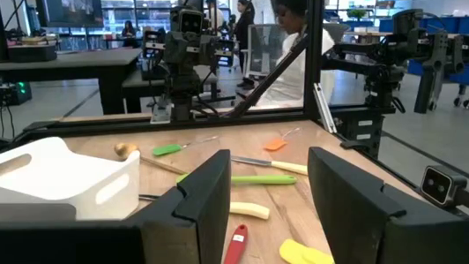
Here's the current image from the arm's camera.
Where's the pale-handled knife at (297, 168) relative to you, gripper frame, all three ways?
right by 3.6 inches, then down by 8.8 inches, then forward by 13.9 inches

